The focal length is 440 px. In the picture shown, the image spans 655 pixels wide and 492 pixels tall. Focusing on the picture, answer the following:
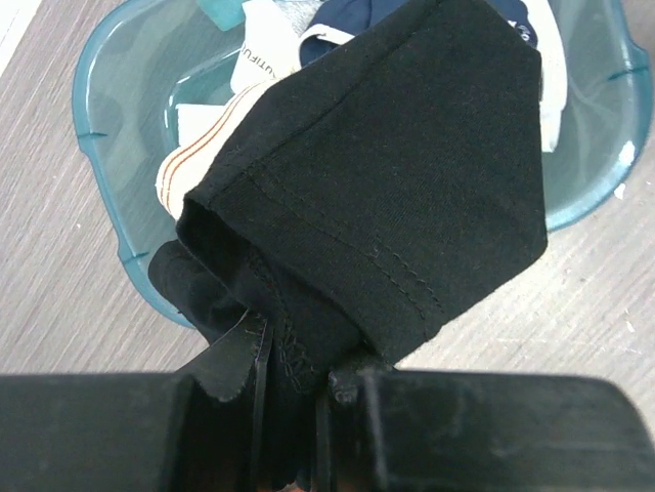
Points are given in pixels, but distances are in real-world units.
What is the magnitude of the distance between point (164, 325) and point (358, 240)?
36.1 cm

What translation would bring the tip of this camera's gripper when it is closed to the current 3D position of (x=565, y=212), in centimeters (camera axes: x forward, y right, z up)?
(12.9, 15.7, 3.9)

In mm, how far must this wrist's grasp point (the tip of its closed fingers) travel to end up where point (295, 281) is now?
50

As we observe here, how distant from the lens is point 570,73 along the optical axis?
12.14 inches

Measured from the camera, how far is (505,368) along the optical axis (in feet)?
1.232

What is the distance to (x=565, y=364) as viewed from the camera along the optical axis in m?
0.369

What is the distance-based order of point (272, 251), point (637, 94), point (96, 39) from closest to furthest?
1. point (272, 251)
2. point (637, 94)
3. point (96, 39)

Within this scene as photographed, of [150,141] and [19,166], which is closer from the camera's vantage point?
[150,141]

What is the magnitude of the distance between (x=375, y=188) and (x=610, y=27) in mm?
246

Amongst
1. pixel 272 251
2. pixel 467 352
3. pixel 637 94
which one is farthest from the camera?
pixel 467 352

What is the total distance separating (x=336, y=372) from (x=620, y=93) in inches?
10.97

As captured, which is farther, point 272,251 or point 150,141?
point 150,141

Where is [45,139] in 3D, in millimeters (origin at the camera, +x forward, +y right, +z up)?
(416, -279, 105)

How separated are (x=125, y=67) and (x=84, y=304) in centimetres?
23.7

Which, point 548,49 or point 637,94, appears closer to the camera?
point 637,94

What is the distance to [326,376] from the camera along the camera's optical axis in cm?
7.9

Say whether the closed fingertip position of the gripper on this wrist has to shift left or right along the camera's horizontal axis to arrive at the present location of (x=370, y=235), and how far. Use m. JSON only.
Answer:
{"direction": "right", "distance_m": 0.023}

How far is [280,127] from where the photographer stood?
0.107 m

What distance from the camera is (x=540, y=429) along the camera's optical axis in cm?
3.3

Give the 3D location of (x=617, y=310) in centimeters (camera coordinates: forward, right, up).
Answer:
(35.9, 22.6, -5.0)

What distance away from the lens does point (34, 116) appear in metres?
0.416

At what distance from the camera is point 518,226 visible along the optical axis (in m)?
0.120

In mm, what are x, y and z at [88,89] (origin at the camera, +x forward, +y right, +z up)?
(315, -177, 116)

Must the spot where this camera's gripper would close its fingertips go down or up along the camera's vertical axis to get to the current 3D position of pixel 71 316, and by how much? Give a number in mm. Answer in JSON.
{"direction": "down", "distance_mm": 53}

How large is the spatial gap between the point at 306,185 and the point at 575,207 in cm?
23.1

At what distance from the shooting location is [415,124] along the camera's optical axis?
4.62 inches

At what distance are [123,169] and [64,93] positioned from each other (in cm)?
14.0
